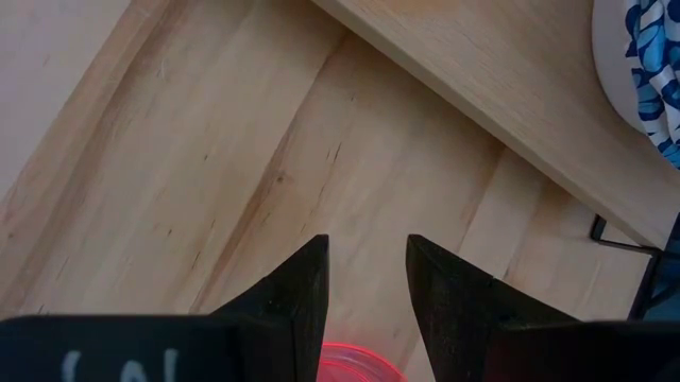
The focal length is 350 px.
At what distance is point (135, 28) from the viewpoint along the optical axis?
0.512 feet

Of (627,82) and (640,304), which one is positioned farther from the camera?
(640,304)

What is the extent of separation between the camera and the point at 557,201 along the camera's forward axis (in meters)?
0.257

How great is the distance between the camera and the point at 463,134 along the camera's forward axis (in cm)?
22.4

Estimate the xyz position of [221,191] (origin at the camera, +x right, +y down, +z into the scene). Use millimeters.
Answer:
(-61, -2, 173)

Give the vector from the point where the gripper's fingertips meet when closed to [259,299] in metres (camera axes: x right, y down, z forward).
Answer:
(-0.026, 0.001, -0.045)

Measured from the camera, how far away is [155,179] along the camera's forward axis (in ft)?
0.531

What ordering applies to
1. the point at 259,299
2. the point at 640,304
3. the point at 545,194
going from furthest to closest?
the point at 640,304
the point at 545,194
the point at 259,299

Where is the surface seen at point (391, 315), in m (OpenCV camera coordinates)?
(0.030, 0.074, 0.211)

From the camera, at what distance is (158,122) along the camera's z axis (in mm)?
161

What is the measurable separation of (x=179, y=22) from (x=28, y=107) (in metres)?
0.073

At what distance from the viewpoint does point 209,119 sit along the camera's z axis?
0.555 feet

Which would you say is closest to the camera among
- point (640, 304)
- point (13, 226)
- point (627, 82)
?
point (13, 226)

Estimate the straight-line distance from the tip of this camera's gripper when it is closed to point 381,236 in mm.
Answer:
97

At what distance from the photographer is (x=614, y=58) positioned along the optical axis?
183 millimetres

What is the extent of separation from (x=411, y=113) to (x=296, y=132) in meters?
0.073

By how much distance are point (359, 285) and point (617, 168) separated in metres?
0.177

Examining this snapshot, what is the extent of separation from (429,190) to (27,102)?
0.671 ft

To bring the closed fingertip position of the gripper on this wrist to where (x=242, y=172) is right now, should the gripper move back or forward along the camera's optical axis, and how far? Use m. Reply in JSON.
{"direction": "forward", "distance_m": 0.066}

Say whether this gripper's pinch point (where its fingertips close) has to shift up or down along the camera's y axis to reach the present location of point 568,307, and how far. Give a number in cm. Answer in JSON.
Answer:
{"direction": "down", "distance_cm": 6.9}

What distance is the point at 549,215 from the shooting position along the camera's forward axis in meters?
0.255

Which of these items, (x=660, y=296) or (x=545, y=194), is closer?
(x=545, y=194)

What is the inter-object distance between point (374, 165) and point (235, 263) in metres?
0.094

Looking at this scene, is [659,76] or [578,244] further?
[578,244]

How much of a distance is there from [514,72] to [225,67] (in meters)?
0.150

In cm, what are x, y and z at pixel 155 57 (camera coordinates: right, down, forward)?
(-8.7, -6.4, 15.9)

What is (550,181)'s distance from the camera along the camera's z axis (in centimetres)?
25.3
